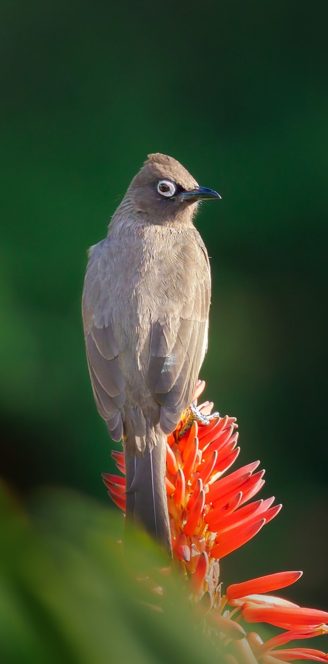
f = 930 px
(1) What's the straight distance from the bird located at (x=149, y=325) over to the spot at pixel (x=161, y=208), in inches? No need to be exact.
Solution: approx 4 in
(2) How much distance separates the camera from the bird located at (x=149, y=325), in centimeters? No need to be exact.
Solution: Roughly 43 cm from the viewpoint.
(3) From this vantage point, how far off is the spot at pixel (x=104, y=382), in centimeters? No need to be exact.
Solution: Around 42 cm.
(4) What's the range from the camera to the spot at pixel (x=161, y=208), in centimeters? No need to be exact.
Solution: Around 49 cm.
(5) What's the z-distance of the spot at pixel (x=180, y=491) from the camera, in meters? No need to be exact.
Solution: 0.35 m from the camera.
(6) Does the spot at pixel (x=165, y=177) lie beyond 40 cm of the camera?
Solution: Yes
